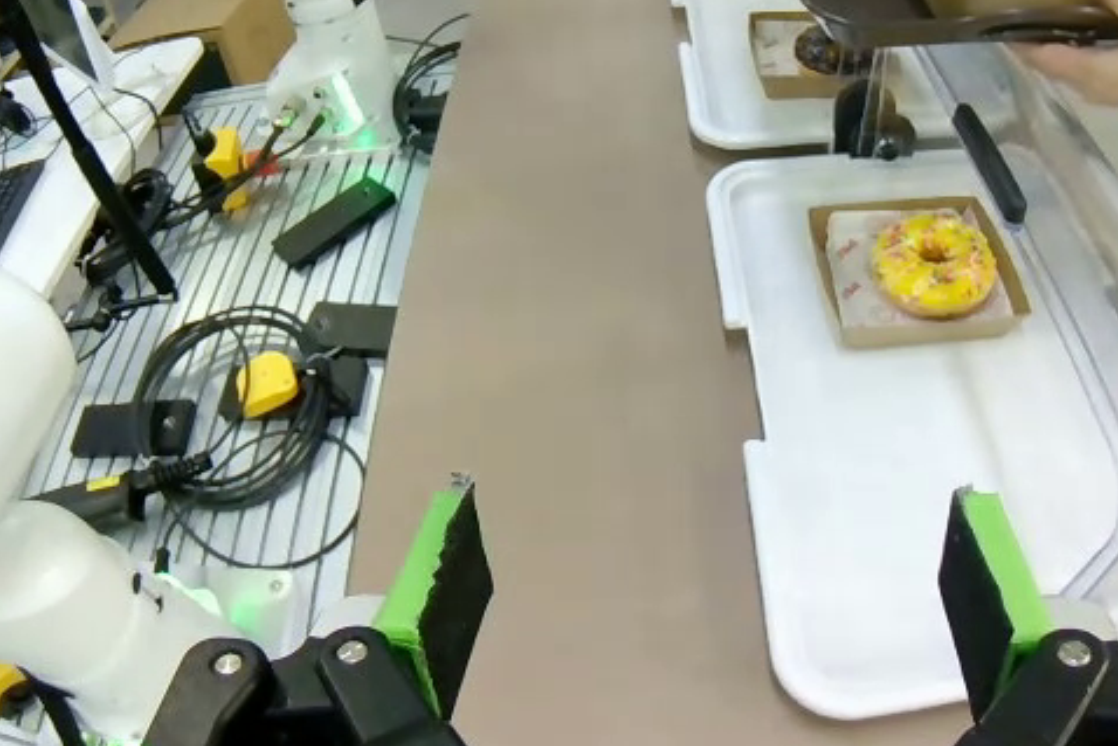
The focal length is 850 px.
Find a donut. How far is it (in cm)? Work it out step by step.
Location: (934, 265)
Edge pixels: (871, 264), (995, 264)
Size in the image = 995 - 871 = 124 px
True size ≈ 9.4 cm
Distance = focal length * true size / size in the image = 850 * 9.4 / 124 = 64.4 cm
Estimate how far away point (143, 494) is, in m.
0.655
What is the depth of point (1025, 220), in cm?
41.2
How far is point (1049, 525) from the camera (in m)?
0.478
